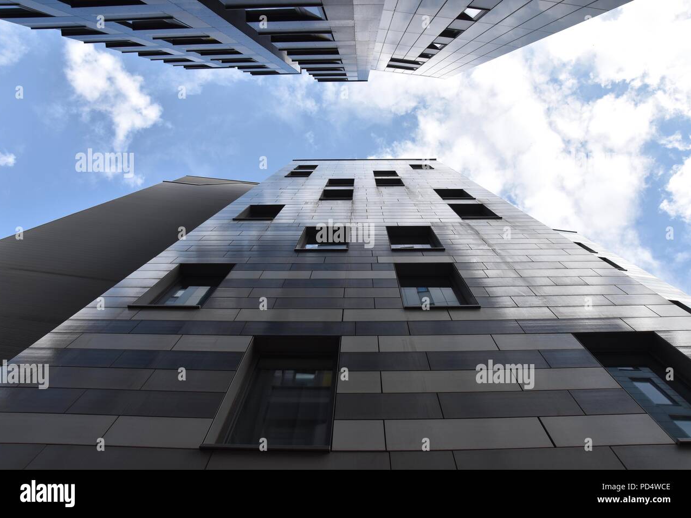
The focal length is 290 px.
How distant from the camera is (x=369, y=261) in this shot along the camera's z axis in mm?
10376

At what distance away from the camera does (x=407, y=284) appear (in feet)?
33.4

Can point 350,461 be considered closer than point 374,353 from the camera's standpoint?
Yes

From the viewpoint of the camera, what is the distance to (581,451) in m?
4.78

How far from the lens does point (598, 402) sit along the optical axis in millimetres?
5581

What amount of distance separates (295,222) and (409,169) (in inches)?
526

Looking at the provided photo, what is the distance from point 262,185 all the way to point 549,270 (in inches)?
654

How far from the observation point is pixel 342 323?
7.58 metres

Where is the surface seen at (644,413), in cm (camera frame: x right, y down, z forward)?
(549, 283, 534)

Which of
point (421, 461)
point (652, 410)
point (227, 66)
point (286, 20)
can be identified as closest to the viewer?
point (421, 461)

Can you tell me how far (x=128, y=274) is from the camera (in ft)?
46.2

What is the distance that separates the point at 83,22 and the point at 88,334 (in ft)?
60.9

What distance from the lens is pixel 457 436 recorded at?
5.00m

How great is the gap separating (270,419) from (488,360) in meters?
4.89

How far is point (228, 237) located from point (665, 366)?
14123mm

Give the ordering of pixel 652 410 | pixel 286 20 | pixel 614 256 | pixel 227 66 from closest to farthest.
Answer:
pixel 652 410 → pixel 286 20 → pixel 614 256 → pixel 227 66

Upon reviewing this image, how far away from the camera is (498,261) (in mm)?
10208

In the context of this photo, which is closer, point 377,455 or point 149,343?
point 377,455

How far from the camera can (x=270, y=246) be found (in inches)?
452

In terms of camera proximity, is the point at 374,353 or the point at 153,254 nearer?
the point at 374,353

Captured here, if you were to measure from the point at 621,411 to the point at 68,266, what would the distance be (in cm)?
1971

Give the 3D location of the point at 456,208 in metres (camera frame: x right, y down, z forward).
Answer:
(5.96, -2.69, 15.68)

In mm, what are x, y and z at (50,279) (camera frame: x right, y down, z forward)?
(-12444, 863, 12270)
